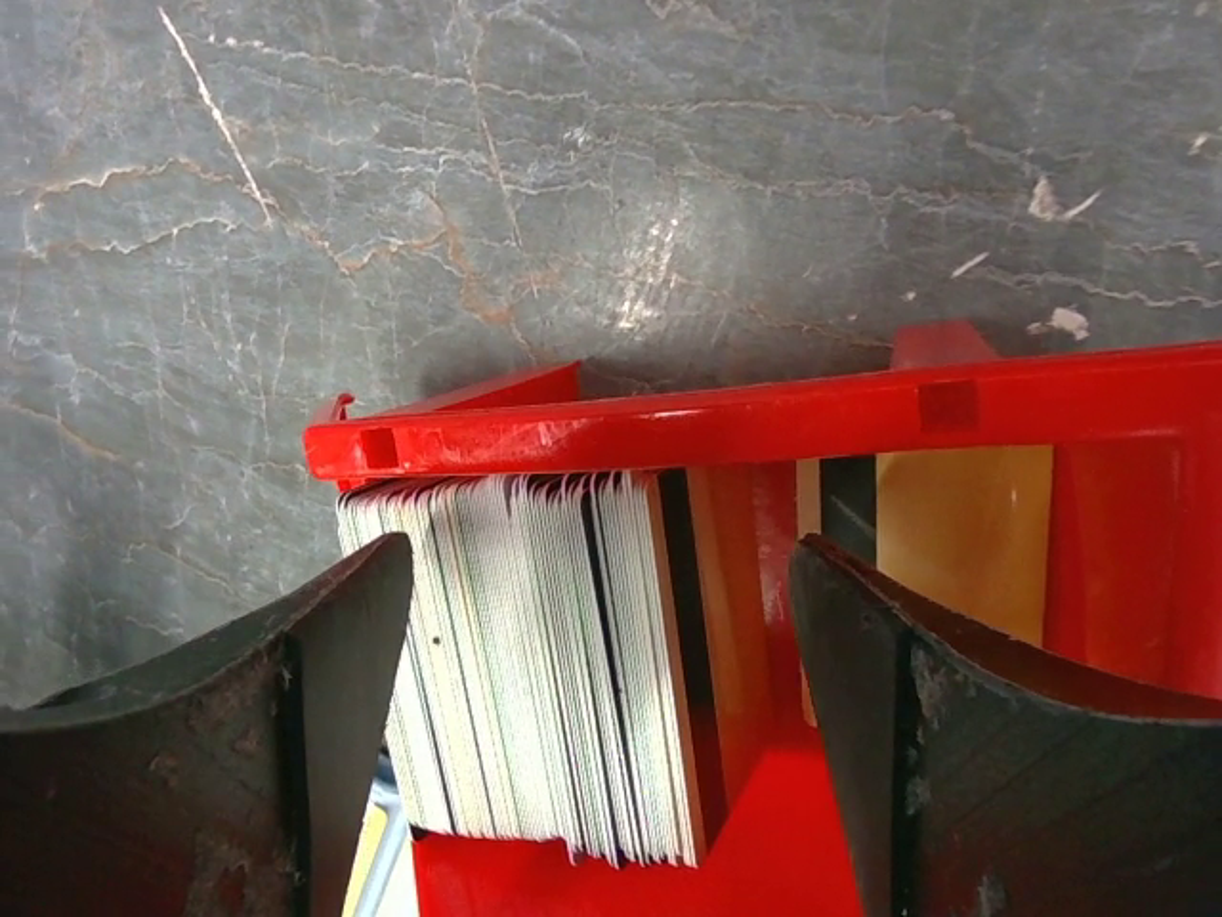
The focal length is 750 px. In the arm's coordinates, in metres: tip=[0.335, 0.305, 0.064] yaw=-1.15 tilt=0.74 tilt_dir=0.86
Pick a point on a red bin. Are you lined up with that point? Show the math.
Red bin: at (764, 411)
Going straight down, the gripper lands at: (597, 549)
Gap right in the picture ≈ 0.037 m
Gap up in the picture ≈ 0.033 m
Picture right, in the arm's axes = (cos(yaw), sin(yaw)) = (cos(-1.15), sin(-1.15)) = (0.408, -0.913)
Picture up, in the arm's axes = (-sin(yaw), cos(yaw)) = (0.913, 0.408)
Move = gap right × picture right + gap up × picture up = 0.037 × (0.408, -0.913) + 0.033 × (0.913, 0.408) = (0.045, -0.020) m
Goal = tip + move = (0.335, 0.305) + (0.045, -0.020) = (0.380, 0.285) m
Distance to move = √(0.045² + (-0.020)²) = 0.049 m
Lined up (within 0.02 m)? 0.049 ≥ 0.02, so no
